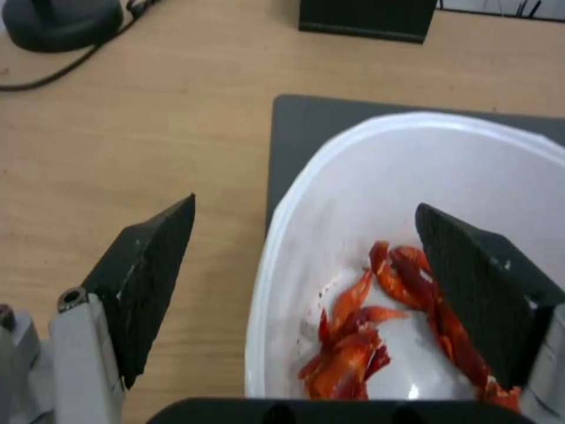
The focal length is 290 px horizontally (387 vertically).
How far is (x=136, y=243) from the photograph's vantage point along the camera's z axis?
0.091 meters

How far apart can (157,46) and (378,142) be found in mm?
365

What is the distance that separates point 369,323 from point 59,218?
26.8cm

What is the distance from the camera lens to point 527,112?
14.79 inches

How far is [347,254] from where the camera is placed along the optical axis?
207 mm

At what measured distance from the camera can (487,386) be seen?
0.581 ft

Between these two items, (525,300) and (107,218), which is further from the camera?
(107,218)

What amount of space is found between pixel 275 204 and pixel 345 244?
0.088m

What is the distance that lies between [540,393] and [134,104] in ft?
1.266

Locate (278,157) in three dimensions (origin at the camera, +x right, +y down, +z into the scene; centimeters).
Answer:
(-0.4, -4.3, 30.4)

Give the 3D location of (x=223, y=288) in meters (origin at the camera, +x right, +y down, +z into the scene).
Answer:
(-0.046, 0.046, 0.226)

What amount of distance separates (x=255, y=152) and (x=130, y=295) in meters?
0.239

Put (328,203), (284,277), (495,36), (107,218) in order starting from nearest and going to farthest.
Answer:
(284,277), (328,203), (107,218), (495,36)

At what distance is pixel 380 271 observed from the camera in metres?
0.212

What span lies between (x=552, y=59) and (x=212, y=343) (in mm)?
612

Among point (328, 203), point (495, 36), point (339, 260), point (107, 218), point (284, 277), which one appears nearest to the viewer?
point (284, 277)

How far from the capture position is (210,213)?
0.263 meters

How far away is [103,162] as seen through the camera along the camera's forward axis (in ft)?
0.949

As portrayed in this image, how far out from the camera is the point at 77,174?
0.279 metres

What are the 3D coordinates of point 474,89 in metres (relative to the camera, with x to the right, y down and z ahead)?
(0.271, -0.130, 0.400)

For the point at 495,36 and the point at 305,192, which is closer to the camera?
the point at 305,192

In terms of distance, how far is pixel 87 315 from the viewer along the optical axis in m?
0.069

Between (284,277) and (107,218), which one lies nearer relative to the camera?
(284,277)
